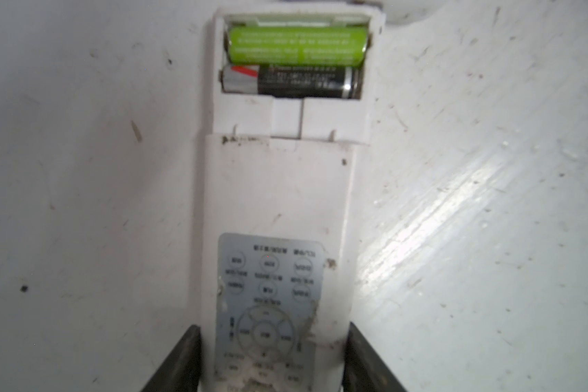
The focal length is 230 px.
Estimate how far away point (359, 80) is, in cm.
6.8
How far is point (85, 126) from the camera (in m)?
0.089
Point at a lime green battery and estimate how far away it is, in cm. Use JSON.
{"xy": [300, 46], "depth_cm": 6.8}
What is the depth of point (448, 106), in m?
0.075
